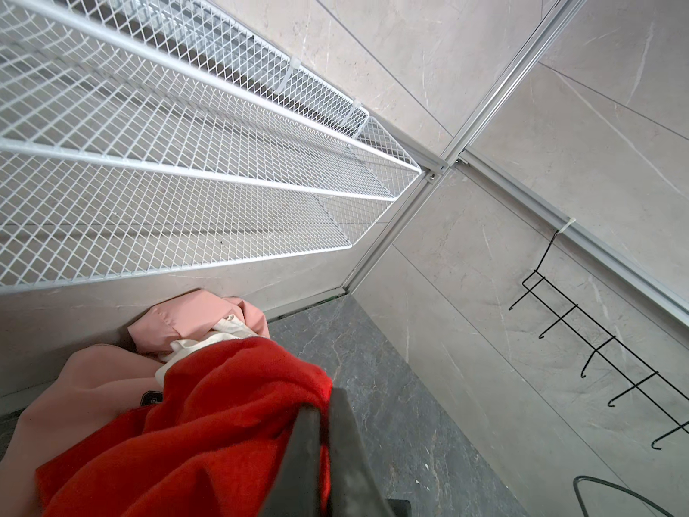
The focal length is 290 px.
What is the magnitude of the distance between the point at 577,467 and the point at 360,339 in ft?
1.696

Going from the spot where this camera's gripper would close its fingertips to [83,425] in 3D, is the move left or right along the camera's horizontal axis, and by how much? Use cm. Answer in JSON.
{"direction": "left", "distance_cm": 25.9}

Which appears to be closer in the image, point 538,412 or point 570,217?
point 570,217

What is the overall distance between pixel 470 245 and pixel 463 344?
23.9 cm

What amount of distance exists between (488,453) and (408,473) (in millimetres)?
329

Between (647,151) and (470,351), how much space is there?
514 mm

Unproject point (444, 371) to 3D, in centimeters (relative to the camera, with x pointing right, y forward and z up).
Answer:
(26.5, 80.9, -28.2)

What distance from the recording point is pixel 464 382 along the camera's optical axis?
30.85 inches

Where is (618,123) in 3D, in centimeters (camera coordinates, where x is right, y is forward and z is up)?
(52.6, 58.2, 24.5)

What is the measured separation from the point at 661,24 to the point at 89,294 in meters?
0.980

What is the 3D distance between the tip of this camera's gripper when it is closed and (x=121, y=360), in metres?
0.369

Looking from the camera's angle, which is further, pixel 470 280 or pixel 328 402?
pixel 470 280

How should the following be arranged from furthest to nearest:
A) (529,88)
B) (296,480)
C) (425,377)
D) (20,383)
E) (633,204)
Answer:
1. (425,377)
2. (529,88)
3. (633,204)
4. (20,383)
5. (296,480)

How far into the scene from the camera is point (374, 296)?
904 mm

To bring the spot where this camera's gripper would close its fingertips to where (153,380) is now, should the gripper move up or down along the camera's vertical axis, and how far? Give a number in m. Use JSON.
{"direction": "down", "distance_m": 0.090}

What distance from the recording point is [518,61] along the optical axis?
63.1 cm

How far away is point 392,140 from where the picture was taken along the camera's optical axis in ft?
1.157

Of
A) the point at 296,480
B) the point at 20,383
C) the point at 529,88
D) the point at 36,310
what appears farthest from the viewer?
the point at 529,88

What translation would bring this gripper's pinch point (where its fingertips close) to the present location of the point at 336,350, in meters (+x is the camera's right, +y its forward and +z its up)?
(-0.014, 0.573, -0.148)

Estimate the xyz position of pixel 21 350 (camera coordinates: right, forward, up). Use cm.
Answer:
(-34.5, 29.0, -9.2)

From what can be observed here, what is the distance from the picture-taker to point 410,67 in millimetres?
411

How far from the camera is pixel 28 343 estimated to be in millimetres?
289

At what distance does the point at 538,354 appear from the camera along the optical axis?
68.7 cm

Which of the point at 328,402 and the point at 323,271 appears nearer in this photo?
the point at 328,402

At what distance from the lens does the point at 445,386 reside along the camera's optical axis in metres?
0.811

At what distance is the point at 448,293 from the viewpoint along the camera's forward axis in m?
0.783

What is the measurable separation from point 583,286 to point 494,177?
276 mm
